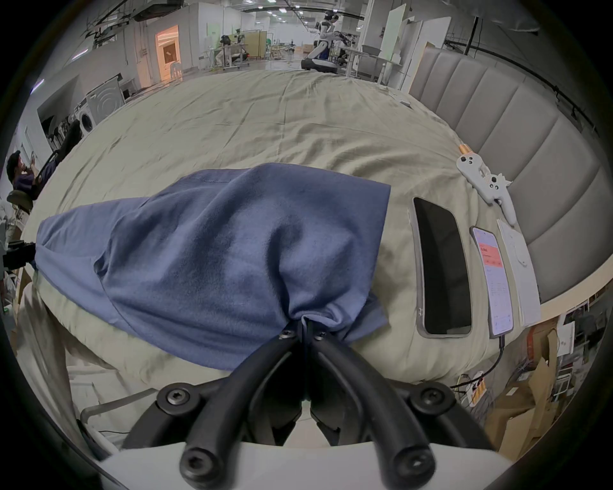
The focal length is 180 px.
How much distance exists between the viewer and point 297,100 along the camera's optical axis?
33.6 centimetres

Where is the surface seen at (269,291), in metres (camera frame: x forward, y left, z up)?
(0.108, 0.023, -0.029)

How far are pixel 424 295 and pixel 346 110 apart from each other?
15.60 inches

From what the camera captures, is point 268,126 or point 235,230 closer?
point 235,230

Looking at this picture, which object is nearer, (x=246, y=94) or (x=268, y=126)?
(x=268, y=126)

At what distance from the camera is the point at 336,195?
0.117m

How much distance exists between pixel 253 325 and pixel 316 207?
9.0cm

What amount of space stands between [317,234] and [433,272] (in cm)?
12.8

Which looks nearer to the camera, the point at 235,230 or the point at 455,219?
the point at 235,230

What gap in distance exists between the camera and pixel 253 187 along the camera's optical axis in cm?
12.6

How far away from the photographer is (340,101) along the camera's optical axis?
0.362 metres

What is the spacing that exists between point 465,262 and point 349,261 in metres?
0.172

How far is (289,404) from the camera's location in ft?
0.221

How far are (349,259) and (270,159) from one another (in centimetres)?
16.9

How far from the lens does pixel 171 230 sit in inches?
5.20

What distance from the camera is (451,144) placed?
355 millimetres

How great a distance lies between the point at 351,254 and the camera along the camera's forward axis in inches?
4.54

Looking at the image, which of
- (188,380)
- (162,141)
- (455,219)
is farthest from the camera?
(162,141)

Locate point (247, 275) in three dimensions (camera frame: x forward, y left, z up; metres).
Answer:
(0.112, 0.038, -0.020)

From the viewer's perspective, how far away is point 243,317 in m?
0.110

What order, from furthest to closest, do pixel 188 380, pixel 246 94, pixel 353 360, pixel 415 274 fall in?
pixel 246 94, pixel 415 274, pixel 188 380, pixel 353 360

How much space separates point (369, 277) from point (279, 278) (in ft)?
0.194

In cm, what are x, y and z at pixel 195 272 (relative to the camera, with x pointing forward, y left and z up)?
(11.2, 7.9, -2.0)
